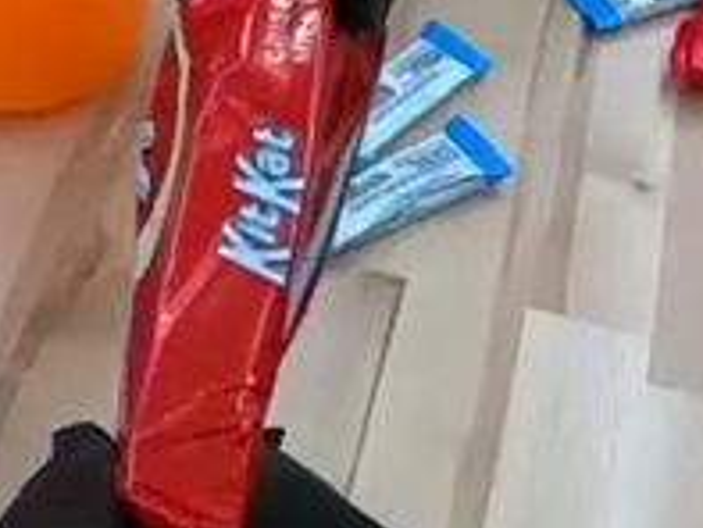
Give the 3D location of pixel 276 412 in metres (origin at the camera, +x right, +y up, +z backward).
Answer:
(-0.028, -0.052, -0.414)

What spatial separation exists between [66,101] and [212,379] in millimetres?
418

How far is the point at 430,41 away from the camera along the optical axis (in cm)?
53.0

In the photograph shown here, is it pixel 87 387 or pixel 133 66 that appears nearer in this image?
pixel 87 387

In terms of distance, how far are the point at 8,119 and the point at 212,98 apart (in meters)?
0.419

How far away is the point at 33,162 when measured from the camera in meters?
0.473

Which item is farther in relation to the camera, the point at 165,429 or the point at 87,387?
the point at 87,387

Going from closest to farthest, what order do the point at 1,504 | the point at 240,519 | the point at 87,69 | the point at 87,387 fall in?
the point at 240,519 → the point at 1,504 → the point at 87,387 → the point at 87,69

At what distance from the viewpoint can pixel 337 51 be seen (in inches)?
3.81

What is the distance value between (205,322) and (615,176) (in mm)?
428

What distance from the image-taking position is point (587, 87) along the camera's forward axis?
535 millimetres

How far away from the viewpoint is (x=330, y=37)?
0.315 ft

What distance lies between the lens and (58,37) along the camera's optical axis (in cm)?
44.5

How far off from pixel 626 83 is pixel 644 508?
20.4 centimetres

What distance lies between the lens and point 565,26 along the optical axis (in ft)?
1.836

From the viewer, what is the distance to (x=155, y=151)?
0.097 m

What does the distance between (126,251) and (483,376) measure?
0.461 ft

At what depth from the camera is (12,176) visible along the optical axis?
0.467m

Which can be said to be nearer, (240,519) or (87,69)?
(240,519)

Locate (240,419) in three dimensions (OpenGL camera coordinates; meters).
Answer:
(-0.009, -0.012, -0.092)

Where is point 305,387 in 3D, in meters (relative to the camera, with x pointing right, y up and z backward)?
(-0.018, -0.044, -0.422)

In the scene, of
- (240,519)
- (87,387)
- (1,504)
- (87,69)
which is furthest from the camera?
(87,69)
